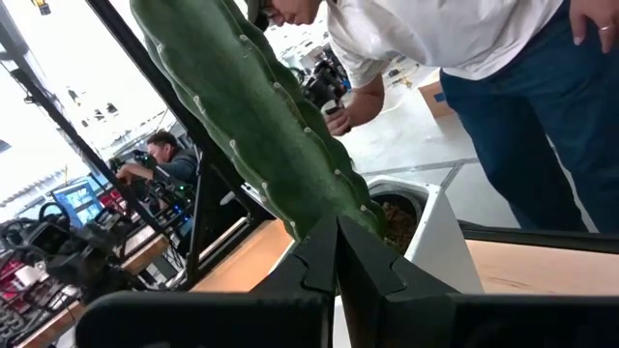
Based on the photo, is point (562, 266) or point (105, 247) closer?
point (562, 266)

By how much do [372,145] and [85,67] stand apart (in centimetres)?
347.0

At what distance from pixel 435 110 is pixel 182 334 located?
3.511m

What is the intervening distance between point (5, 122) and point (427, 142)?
3.830 m

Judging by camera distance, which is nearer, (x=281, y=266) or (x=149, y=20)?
(x=281, y=266)

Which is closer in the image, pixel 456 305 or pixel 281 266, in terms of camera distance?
pixel 456 305

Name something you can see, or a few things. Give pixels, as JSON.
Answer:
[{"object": "tall green cactus", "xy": [261, 115]}, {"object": "white shirt", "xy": [455, 35]}]

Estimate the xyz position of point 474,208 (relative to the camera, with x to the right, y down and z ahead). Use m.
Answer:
(1.051, 0.206, 2.013)

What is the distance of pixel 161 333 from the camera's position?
35 millimetres

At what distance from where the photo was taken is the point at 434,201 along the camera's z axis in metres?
0.193

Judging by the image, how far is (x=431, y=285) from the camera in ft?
0.203

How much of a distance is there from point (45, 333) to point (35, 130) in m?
2.146

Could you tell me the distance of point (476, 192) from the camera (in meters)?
2.132

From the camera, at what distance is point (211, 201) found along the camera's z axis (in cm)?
82.0

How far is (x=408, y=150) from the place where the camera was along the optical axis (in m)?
3.252

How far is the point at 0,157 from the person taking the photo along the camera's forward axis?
2.702m

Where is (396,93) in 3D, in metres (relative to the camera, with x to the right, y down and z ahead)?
(1.303, -1.288, 4.833)

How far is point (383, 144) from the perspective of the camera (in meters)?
3.803
